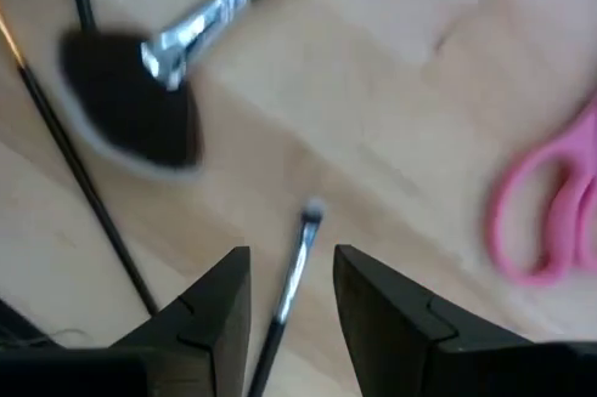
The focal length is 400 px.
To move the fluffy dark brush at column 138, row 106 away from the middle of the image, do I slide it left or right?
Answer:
Left
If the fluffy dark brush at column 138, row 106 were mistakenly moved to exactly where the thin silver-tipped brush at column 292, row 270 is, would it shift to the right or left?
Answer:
Right
